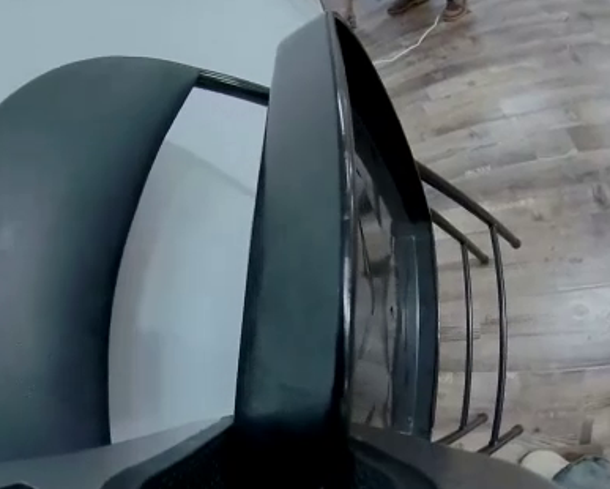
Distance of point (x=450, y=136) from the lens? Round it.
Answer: About 83cm.
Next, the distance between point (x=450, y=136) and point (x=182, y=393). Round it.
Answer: About 108cm.
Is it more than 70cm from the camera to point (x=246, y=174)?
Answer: Nope.
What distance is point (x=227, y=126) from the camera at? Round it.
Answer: About 39cm.
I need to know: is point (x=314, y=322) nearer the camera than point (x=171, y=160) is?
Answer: Yep.
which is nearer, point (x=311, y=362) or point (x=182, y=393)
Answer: Point (x=311, y=362).
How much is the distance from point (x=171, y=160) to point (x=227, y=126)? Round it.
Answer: About 13cm.
